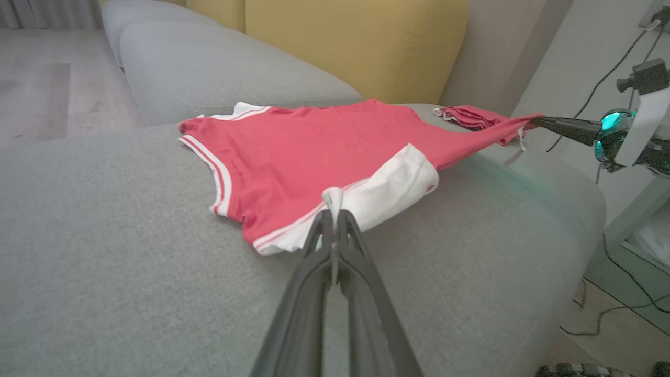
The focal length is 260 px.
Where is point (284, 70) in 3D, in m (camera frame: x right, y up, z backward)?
(-0.145, 0.370, -0.730)

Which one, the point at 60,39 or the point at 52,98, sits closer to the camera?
the point at 52,98

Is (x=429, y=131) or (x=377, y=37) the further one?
(x=377, y=37)

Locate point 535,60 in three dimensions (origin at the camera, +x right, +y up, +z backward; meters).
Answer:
(0.695, 0.482, -0.851)

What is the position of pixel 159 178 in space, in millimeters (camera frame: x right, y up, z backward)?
(-173, 21, -249)

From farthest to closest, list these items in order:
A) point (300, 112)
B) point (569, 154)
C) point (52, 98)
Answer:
point (52, 98), point (569, 154), point (300, 112)

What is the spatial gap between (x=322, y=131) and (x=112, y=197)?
264 mm

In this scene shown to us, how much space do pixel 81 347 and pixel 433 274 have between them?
0.25 m

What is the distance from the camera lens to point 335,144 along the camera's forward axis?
356 millimetres

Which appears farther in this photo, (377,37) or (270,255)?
(377,37)

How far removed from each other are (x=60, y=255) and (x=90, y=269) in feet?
0.09

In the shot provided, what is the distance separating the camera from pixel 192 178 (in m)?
0.26

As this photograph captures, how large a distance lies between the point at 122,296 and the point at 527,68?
3.873 ft

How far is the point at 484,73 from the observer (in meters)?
0.84

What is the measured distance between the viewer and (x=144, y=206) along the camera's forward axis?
21.8cm

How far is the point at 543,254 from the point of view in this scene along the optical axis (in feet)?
0.96

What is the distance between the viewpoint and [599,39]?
30.12 inches

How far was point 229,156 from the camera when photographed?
0.952 ft

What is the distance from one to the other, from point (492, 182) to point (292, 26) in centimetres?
106.3

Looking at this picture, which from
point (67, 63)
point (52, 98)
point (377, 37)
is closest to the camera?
point (377, 37)

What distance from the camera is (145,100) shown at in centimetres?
70.5

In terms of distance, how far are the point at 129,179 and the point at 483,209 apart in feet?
1.30

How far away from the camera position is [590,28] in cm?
77.3
